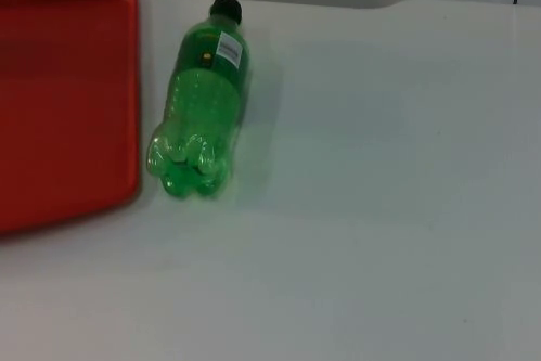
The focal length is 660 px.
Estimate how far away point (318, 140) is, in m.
0.567
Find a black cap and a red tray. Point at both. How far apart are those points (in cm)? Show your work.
Black cap: at (226, 9), depth ≈ 63.0 cm
Red tray: at (54, 111), depth ≈ 59.5 cm
Difference in the image plane ≈ 18.0 cm
Depth difference = 63.0 - 59.5 = 3.5 cm
Total distance = √(difference in the image plane² + depth difference²) = √(18.0² + 3.5²) = 18.3 cm
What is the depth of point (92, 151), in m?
0.562
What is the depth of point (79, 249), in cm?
49.3
